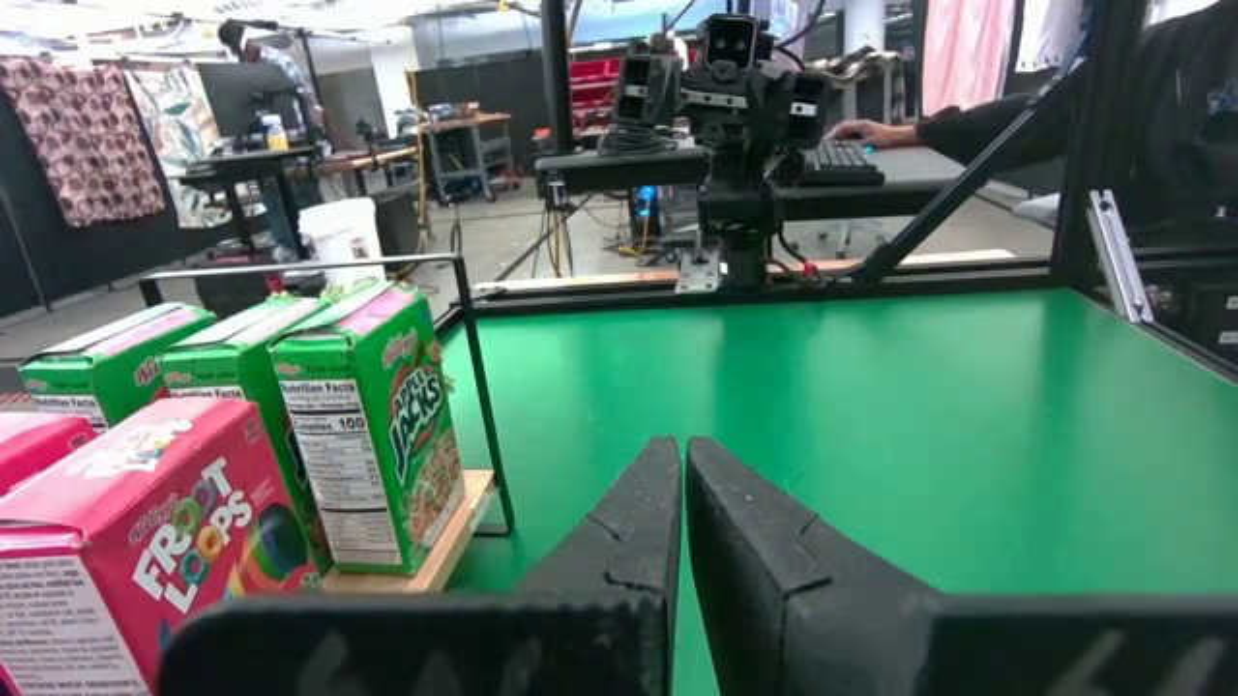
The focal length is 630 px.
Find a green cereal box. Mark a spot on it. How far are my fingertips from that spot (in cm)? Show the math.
Where the fingertips would meet: pixel (682, 463), depth ≈ 11.0 cm
Green cereal box: pixel (358, 356), depth ≈ 25.8 cm
Forward = object depth - fingertip depth = 25.8 - 11.0 = 14.8 cm
Right of the fingertips ≈ -12.0 cm
Down from the fingertips ≈ -1.8 cm
Straight-line distance = sqrt(forward^2 + right^2 + down^2) = sqrt(14.8^2 + (-12.0)^2 + (-1.8)^2) = 19.1 cm
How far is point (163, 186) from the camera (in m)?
5.212
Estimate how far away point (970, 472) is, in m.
0.403
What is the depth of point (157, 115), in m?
5.053
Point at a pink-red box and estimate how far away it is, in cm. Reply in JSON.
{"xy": [151, 530], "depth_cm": 16.9}
